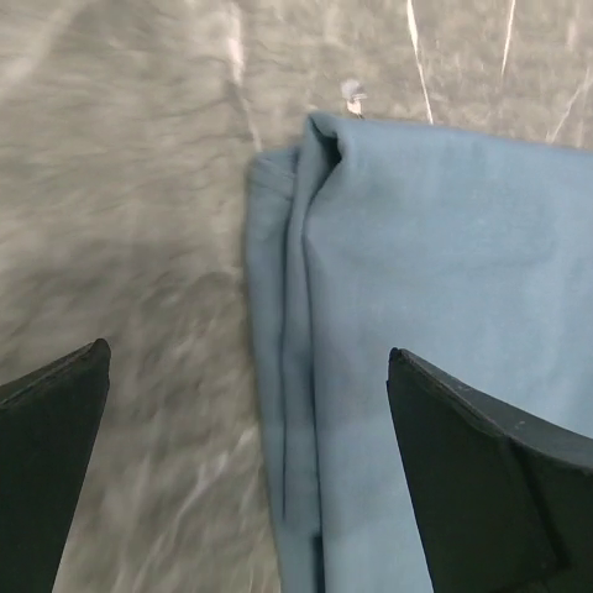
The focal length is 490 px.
How far forward of the tool tip is the blue cloth located at (499,258), along the tool axis? -> 94 mm along the approach axis.
Before grasping the blue cloth located at (499,258), should you move the gripper right? -> yes
